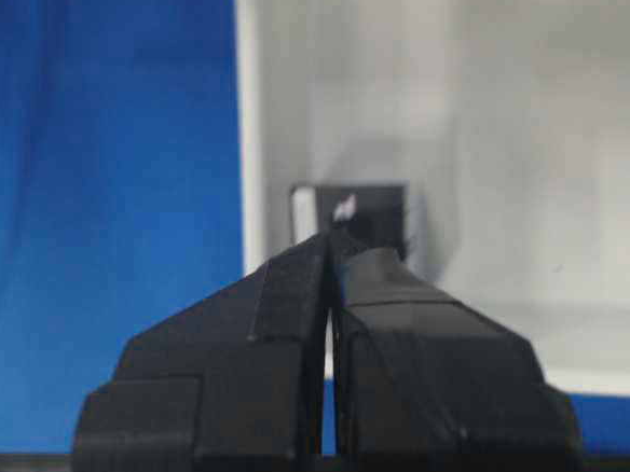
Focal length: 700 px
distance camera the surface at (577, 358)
Approximately 29.0 centimetres.

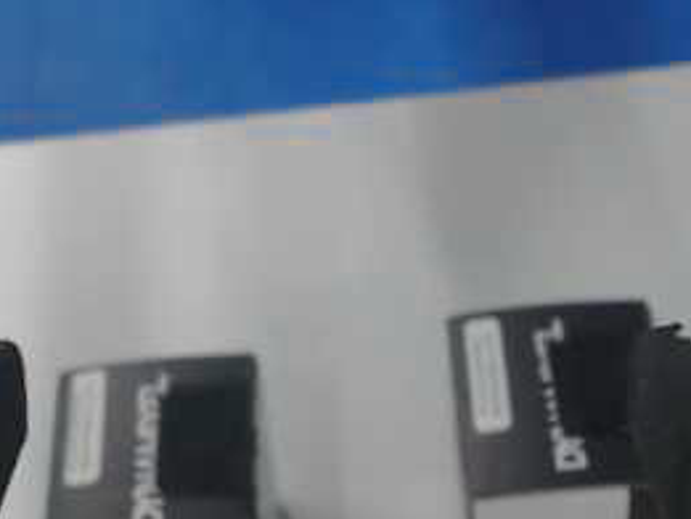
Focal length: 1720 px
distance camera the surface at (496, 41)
Approximately 71.9 centimetres.

